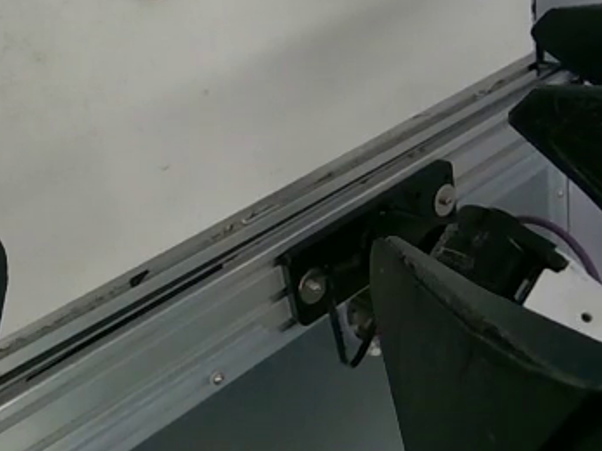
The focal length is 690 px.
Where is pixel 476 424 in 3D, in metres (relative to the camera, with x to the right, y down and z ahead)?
(0.023, 0.027, 0.098)

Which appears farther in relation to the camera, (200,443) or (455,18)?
(455,18)

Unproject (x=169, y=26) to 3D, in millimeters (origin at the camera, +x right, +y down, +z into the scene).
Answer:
(-84, -126, 420)

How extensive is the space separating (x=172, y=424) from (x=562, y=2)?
1.810 feet

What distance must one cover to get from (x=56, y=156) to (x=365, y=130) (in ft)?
0.87

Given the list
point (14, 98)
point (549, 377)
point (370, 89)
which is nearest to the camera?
point (549, 377)

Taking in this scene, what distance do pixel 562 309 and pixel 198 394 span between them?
0.26 metres

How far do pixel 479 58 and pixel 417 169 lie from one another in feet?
0.40

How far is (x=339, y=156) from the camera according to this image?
55.3cm

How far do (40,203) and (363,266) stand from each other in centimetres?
28.5

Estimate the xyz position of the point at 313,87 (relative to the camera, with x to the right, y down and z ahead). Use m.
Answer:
(0.009, -0.104, 0.514)

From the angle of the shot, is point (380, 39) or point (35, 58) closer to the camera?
point (35, 58)

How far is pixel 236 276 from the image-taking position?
51.7 centimetres

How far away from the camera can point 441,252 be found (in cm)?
50.7

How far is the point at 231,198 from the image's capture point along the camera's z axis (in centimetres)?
49.2

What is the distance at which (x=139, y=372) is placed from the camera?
0.48m

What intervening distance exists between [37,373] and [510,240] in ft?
1.07

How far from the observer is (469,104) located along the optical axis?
2.121 feet

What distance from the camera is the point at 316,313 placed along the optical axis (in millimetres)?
570

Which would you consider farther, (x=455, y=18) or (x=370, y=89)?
(x=455, y=18)

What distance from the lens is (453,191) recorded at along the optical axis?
0.65 metres

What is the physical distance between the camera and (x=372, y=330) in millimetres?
615

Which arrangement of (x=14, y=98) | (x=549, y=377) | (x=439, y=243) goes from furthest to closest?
(x=439, y=243) → (x=14, y=98) → (x=549, y=377)
